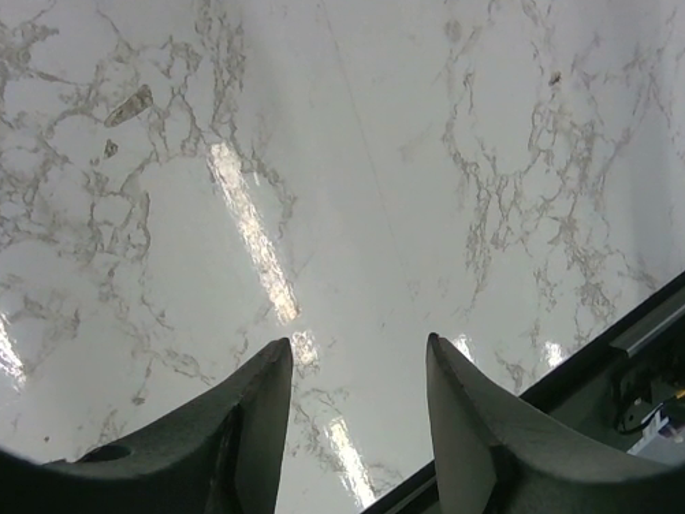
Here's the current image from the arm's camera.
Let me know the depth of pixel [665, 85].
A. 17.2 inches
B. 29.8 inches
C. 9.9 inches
A.
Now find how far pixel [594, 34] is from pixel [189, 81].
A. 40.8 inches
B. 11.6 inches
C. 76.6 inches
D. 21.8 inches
B.
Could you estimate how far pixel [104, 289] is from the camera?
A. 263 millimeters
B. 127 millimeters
A.
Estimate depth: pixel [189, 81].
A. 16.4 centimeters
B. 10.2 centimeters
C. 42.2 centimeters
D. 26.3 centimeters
D.
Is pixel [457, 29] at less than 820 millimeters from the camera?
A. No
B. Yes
B.
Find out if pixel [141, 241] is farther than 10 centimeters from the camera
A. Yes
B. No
A.
